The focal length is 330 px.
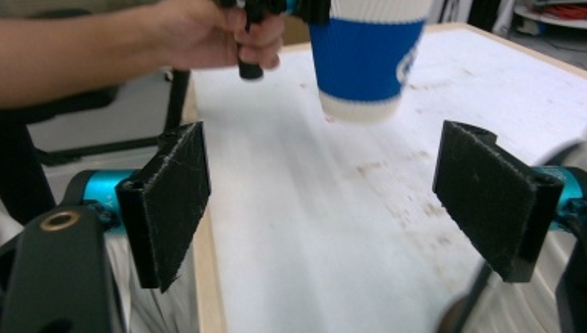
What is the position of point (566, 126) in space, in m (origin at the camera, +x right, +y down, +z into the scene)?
(0.294, -0.043, 0.353)

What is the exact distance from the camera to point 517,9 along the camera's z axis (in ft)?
8.02

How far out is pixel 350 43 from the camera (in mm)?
200

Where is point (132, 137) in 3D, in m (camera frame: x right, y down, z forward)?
(-0.735, -0.134, 1.519)

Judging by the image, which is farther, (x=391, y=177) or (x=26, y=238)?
(x=391, y=177)

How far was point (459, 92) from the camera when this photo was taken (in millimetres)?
423

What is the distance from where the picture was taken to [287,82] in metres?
0.47

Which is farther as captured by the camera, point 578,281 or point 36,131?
point 36,131

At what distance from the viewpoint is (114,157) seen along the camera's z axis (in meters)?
1.44

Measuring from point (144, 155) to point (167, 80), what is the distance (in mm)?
717

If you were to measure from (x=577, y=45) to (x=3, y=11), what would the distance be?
3.77 metres

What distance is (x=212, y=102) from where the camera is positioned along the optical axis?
0.43 m

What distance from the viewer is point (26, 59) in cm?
33.5

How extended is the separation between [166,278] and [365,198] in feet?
0.73

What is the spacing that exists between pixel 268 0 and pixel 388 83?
0.309ft

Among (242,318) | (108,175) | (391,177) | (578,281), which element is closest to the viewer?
(578,281)

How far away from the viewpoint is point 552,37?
93.38 inches

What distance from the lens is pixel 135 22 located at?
1.055ft

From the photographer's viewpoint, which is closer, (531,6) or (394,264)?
(394,264)

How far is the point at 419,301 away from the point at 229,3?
0.790ft

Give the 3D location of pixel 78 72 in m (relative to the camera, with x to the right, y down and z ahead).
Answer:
(-0.228, -0.100, 0.352)

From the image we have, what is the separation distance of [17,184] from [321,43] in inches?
18.18

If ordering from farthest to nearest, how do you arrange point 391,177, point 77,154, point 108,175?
1. point 77,154
2. point 391,177
3. point 108,175
